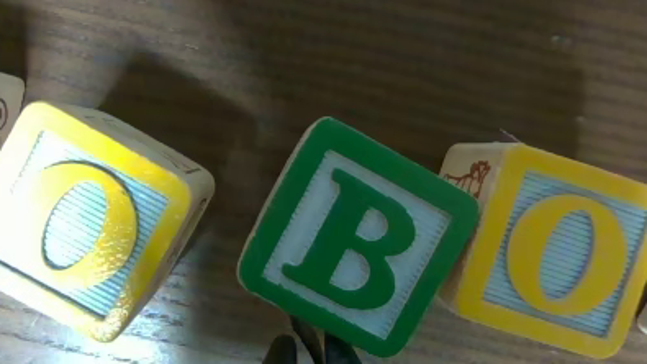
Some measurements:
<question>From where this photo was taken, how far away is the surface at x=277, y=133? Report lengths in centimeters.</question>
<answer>Maybe 11.3 cm.</answer>
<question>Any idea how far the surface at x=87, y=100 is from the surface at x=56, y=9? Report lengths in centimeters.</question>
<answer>Approximately 2.0 cm.</answer>
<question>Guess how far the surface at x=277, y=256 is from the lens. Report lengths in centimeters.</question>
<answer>Estimated at 7.8 cm.</answer>
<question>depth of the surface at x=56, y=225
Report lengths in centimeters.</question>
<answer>About 8.1 cm from the camera.</answer>
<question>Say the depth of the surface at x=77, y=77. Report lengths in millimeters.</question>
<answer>Approximately 109 mm.</answer>
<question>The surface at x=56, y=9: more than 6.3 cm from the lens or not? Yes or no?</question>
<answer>yes</answer>
